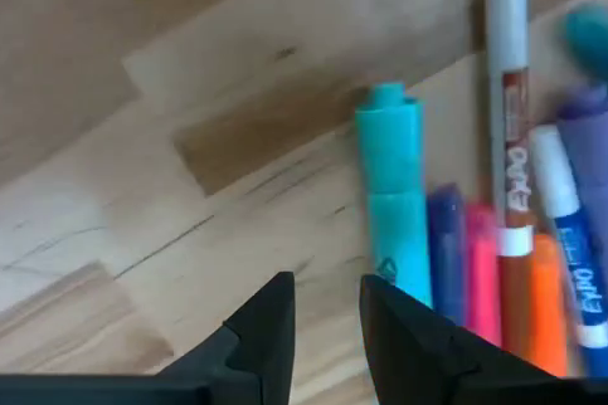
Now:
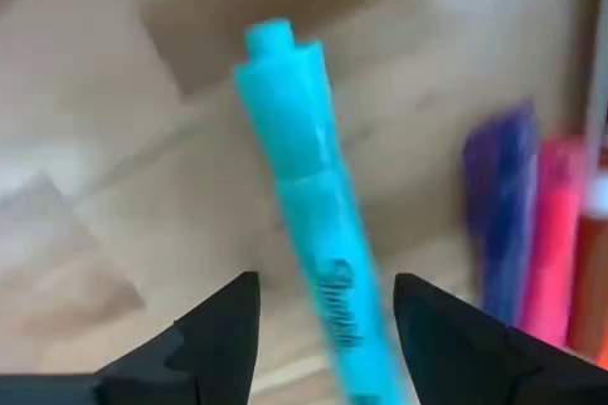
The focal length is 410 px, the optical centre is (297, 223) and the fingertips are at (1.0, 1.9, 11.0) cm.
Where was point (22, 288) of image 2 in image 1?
[71, 349]
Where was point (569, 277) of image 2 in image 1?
[497, 304]
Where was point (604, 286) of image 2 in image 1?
[523, 308]
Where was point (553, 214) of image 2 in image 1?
[479, 258]
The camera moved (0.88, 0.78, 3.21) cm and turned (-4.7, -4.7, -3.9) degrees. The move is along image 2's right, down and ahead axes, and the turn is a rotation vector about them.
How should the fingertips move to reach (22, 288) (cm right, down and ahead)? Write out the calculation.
Same point in image 1: (71, 349)
Lens distortion: small
With the camera's turn undone = (71, 349) rotated by (4.7, 4.7, 3.9) degrees = (111, 295)
Disparity in x = 111 - 22 = 89 px
Pixels from centre = 111 - 297 = -186 px
Depth = (focal length * move right - pixels from centre * move ahead) / disparity = (410 * 0.88 - (-186) * 3.21) / 89 = (360.8 - (-597.06)) / 89 = 957.86 / 89 = 10.8 cm
Right of the camera ~ -7.4 cm
Down from the camera ~ 1.7 cm
From the fingertips = (right, down, depth) - fingertips = (-7.4, 1.7, 10.8) - (1.0, 1.9, 11.0) = (-8.4, -0.2, -0.2) cm
If I closed now, would that point be between the fingertips? no
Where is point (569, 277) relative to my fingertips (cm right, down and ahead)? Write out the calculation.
Same point in image 1: (497, 304)
Lens distortion: small
With the camera's turn undone = (497, 304) rotated by (4.7, 4.7, 3.9) degrees = (532, 287)
Disparity in x = 532 - 569 = -37 px
Pixels from centre = 532 - 297 = 235 px
Depth = (focal length * move right - pixels from centre * move ahead) / disparity = (410 * 0.88 - 235 * 3.21) / (-37) = (360.8 - 754.35) / (-37) = -393.55 / (-37) = 10.6 cm
Right of the camera = (x - centre x) * depth / focal length = (569 - 297) * 10.6 / 410 = 7.0 cm
Down from the camera = (y - centre y) * depth / focal length = (277 - 223) * 10.6 / 410 = 1.4 cm
From the fingertips = (right, down, depth) - fingertips = (7.0, 1.4, 10.6) - (1.0, 1.9, 11.0) = (6.0, -0.5, -0.4) cm
If I closed now, would that point be between the fingertips? no
